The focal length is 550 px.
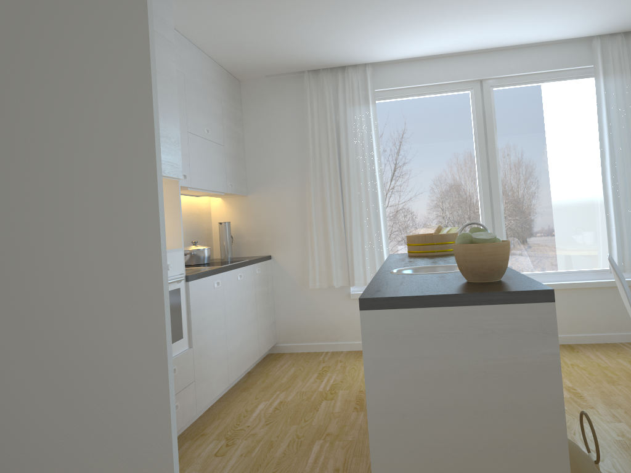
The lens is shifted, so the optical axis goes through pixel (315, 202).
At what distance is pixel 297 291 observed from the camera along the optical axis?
5290 millimetres

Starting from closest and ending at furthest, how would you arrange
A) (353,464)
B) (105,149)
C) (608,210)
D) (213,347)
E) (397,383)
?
1. (105,149)
2. (397,383)
3. (353,464)
4. (213,347)
5. (608,210)

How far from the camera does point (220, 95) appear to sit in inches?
191

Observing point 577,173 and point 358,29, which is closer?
point 358,29

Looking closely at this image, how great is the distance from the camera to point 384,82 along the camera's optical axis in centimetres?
521

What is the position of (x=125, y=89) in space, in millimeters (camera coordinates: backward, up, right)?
(-964, 199, -336)

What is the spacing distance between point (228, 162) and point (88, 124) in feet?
13.1

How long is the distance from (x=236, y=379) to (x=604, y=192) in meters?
3.55

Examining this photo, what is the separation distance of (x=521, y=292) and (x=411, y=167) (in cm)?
361

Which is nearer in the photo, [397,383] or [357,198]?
[397,383]

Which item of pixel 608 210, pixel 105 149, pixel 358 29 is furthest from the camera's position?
pixel 608 210

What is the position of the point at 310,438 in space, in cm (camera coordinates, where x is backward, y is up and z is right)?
(-309, -134, -3)

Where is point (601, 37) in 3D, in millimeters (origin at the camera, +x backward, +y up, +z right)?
(-4847, 1466, 2538)

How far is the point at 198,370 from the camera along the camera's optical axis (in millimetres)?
3422

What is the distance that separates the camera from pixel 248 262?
4614 millimetres

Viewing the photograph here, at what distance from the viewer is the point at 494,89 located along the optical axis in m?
5.12

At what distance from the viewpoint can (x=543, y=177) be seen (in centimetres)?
502

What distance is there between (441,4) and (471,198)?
1940 mm

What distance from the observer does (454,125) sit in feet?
17.0

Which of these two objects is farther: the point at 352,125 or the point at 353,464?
the point at 352,125

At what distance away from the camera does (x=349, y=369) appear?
450cm

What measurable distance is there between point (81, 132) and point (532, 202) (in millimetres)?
4720

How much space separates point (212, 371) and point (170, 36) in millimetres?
2183
